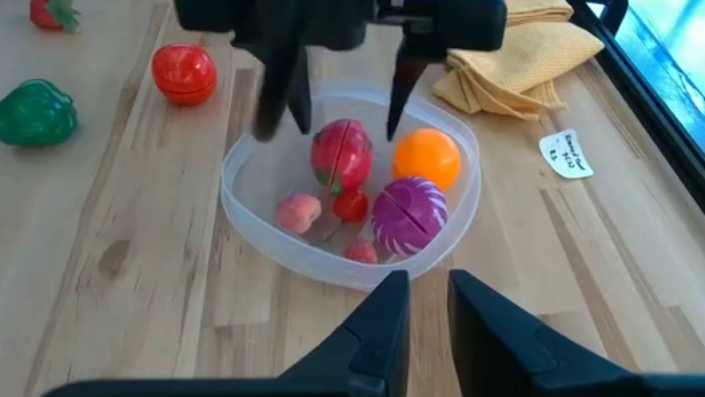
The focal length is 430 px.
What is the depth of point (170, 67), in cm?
38.3
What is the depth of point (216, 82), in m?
0.435
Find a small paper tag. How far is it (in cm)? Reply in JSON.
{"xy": [561, 150], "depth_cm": 41.2}
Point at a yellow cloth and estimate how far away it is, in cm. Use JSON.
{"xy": [498, 83], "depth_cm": 43.3}
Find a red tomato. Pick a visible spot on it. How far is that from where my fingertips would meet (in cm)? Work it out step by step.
Where the fingertips would meet: at (434, 289), depth ≈ 10.9 cm
Red tomato: at (350, 206), depth ≈ 32.3 cm
Ahead = object depth - fingertip depth = 32.3 - 10.9 = 21.4 cm
Right of the fingertips ≈ -4.2 cm
Down from the fingertips ≈ -2.6 cm
Distance = √(ahead² + right² + down²) = √(21.4² + (-4.2)² + (-2.6)²) = 22.0 cm
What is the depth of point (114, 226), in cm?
32.2
